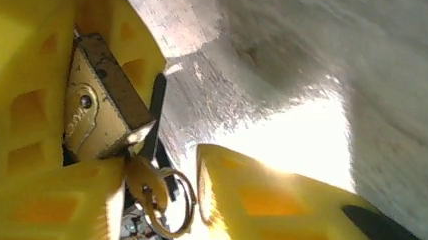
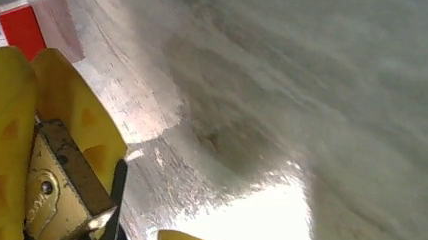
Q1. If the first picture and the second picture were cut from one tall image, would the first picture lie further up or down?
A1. down

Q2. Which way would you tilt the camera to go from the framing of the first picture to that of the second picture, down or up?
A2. up

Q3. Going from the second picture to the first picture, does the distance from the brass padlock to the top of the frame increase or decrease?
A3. decrease

